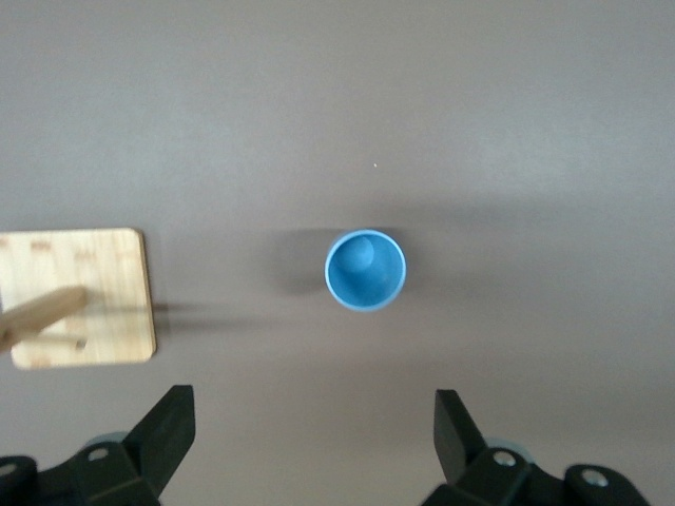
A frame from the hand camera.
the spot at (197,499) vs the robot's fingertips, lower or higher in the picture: Lower
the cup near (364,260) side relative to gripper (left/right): Right
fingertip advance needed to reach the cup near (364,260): 34 centimeters
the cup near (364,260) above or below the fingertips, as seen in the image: Above
